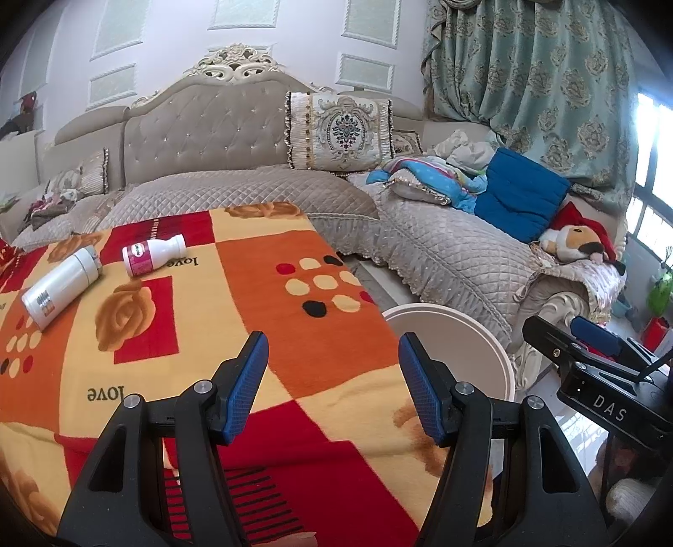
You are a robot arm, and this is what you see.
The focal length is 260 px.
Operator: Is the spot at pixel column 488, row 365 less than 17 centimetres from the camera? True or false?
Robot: False.
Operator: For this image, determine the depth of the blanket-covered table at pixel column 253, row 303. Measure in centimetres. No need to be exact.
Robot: Roughly 31 centimetres from the viewpoint.
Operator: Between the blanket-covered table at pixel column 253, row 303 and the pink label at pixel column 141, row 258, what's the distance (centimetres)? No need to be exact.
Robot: Around 20 centimetres.
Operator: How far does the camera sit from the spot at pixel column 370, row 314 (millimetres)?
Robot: I'd say 317 millimetres.
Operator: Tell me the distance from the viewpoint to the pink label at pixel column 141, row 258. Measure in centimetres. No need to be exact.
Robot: About 31 centimetres.
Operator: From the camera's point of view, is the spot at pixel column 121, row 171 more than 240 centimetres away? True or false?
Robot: False.
